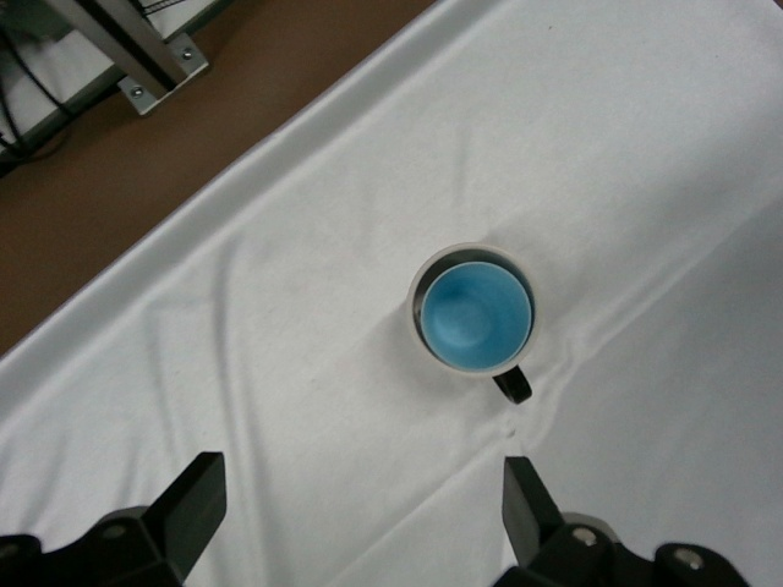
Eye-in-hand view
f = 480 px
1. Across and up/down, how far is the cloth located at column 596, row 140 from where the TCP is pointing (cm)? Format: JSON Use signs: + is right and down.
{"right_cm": 18.9, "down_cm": -18.0}
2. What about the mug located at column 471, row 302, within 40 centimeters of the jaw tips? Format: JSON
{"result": true}
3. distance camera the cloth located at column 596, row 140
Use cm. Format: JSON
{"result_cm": 41.9}
